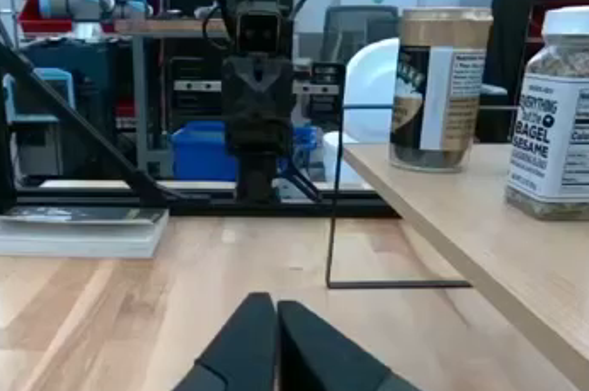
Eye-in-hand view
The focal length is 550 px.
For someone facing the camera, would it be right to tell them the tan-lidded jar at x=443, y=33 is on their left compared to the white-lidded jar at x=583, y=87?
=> no
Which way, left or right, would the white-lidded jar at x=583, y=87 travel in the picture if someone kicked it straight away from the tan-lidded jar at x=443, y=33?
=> right
